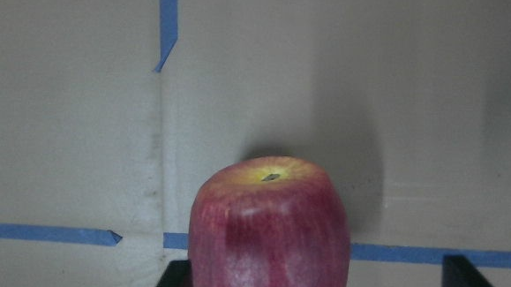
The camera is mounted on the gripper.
How far would the fingers have to move in a straight line to touch the red apple seen at [269, 230] (mm)? Reply in plain English.
The distance from the fingertips to the red apple seen at [269, 230] is 23 mm.
